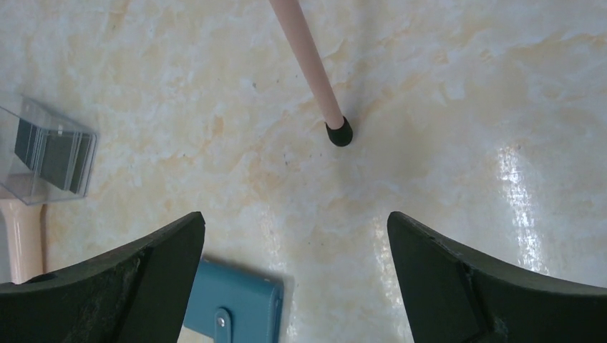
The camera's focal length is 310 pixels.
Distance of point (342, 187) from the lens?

27.0cm

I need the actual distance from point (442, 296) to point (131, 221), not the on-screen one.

38.2cm

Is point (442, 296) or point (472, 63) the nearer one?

point (442, 296)

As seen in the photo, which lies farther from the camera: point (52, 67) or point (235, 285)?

point (52, 67)

